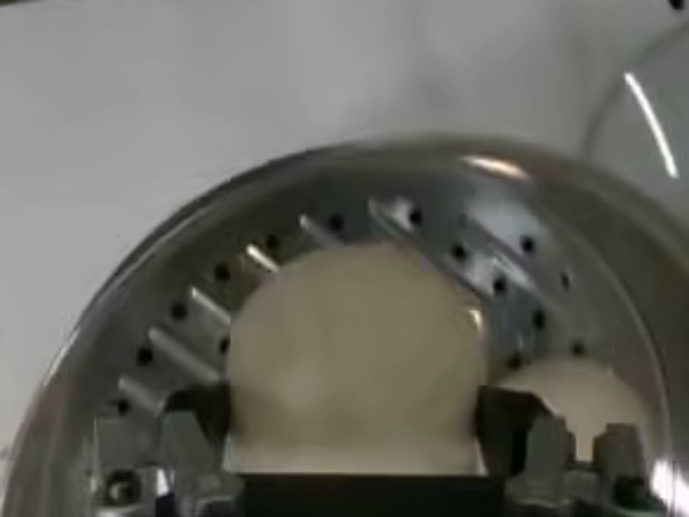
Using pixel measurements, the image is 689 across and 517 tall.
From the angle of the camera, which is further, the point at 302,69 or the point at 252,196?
the point at 302,69

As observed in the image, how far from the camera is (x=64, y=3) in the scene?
16.93 inches

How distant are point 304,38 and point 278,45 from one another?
0.017m

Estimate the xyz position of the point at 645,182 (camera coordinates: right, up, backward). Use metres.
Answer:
(0.201, 0.052, -0.521)

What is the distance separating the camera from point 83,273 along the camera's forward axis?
17.40 inches

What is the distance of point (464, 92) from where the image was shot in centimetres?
49.0

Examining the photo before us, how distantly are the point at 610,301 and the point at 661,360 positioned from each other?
35 millimetres

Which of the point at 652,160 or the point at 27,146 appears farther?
the point at 652,160

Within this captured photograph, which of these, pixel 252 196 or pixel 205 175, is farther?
pixel 205 175

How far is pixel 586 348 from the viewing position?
1.169ft

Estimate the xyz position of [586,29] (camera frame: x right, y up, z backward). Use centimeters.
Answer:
(16.0, 15.2, -50.7)

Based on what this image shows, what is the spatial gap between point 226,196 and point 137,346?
95mm

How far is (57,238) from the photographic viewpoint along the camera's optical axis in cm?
43.8

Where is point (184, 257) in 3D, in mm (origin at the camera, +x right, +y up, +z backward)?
(-65, 1, -309)

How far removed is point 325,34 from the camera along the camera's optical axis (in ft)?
1.534

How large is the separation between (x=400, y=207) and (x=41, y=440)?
6.68 inches

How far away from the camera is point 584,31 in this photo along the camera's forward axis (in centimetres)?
50.7

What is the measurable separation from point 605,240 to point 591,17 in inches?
9.20

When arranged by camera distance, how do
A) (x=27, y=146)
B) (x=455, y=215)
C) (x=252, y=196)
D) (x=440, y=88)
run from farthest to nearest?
(x=440, y=88)
(x=27, y=146)
(x=455, y=215)
(x=252, y=196)

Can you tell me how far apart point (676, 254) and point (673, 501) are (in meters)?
0.131

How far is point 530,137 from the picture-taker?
19.75 inches

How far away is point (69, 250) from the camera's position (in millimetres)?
440

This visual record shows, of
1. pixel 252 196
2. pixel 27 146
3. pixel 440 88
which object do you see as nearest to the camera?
pixel 252 196
